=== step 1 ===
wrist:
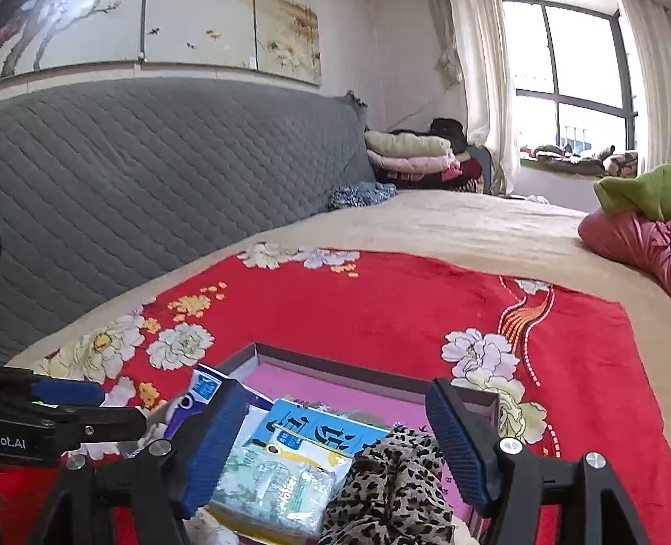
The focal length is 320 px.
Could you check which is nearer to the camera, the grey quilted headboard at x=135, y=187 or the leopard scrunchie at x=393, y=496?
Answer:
the leopard scrunchie
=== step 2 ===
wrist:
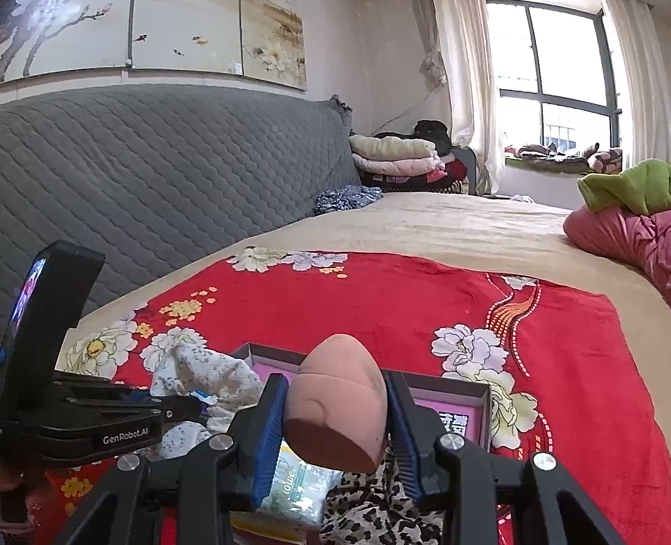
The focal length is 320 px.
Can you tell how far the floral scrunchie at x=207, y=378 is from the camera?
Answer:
about 19.5 centimeters
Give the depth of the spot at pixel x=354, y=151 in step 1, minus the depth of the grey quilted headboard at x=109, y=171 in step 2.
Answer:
102.1 centimeters
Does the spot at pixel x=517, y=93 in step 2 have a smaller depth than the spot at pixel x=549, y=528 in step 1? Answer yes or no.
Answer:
no
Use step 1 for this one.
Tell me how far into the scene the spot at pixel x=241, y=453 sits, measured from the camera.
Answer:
about 18.9 centimeters
